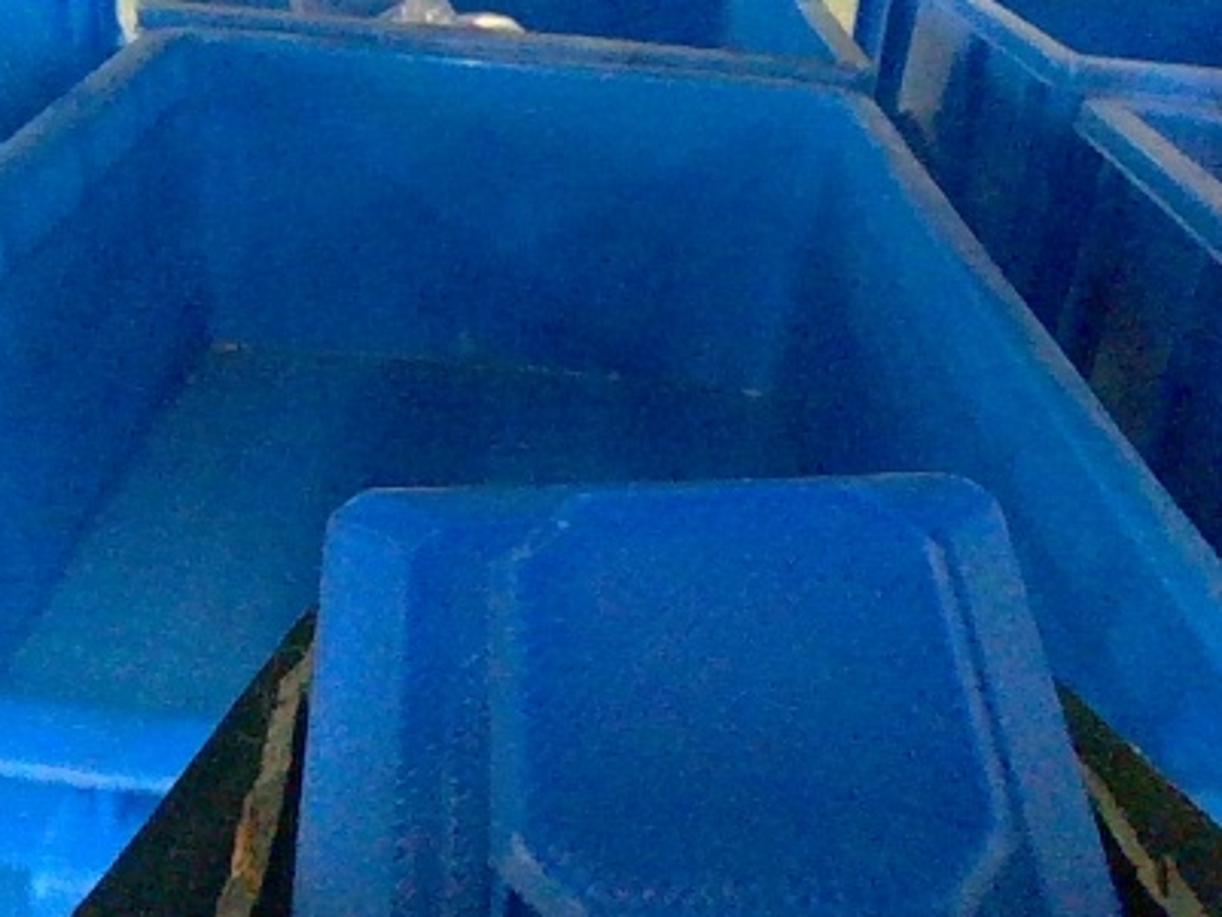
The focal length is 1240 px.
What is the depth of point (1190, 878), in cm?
7.1
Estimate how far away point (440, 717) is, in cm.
7.0
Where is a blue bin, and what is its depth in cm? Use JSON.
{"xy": [614, 839], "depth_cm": 6.4}
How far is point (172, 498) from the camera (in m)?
0.501
